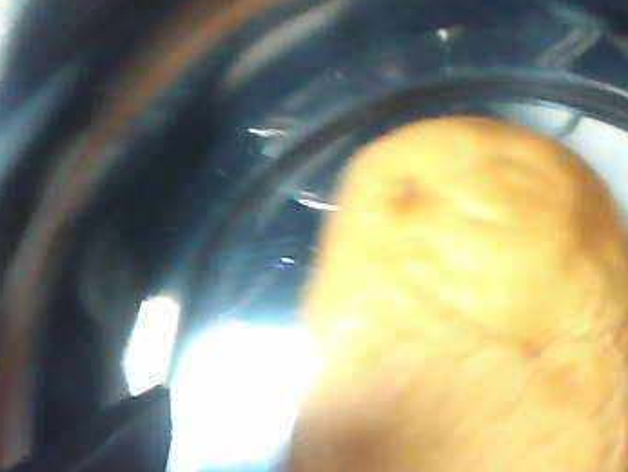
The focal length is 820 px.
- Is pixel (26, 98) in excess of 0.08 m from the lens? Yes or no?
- Yes.
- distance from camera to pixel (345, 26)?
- 0.141 m.
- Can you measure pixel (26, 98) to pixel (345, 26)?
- 0.052 m.
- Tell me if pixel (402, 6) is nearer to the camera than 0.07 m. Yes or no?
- No.
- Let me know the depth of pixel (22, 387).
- 0.155 m.
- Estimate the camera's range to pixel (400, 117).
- 0.154 m.
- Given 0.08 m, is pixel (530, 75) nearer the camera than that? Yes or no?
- No.
